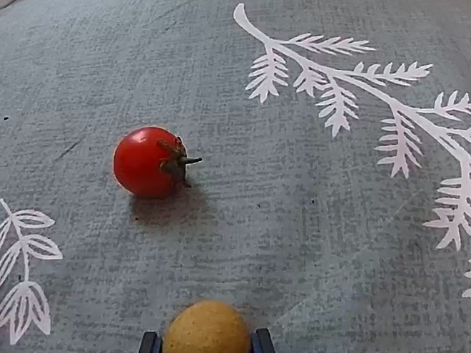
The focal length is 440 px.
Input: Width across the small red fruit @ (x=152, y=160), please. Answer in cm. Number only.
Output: 2.9
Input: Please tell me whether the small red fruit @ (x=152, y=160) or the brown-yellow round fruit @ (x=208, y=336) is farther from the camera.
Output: small red fruit
